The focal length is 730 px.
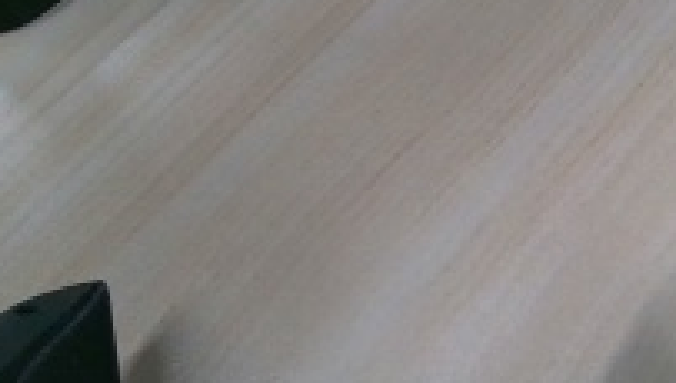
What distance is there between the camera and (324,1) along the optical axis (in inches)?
5.67

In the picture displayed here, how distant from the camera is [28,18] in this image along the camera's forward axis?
142mm

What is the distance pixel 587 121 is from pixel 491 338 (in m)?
0.045

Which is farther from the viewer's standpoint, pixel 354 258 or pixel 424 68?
pixel 424 68

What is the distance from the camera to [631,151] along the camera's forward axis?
0.402 feet

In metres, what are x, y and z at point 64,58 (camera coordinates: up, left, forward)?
(0.024, 0.050, 0.137)

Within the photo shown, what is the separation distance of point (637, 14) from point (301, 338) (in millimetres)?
91

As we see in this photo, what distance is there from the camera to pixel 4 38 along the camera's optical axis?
0.140 meters

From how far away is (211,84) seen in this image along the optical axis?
13.3 cm

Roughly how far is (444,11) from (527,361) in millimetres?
71

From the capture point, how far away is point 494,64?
134 millimetres

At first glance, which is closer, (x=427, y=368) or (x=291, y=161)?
(x=427, y=368)

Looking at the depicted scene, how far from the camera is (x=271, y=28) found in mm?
140

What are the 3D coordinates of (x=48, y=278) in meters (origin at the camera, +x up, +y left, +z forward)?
(-0.014, 0.045, 0.112)

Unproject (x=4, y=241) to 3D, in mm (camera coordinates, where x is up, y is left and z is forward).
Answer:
(-8, 52, 116)

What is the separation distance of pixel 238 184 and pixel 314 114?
19mm

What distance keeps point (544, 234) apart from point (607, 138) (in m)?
0.023

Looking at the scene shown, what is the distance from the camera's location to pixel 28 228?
0.383 feet

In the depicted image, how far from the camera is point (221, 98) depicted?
13.1cm
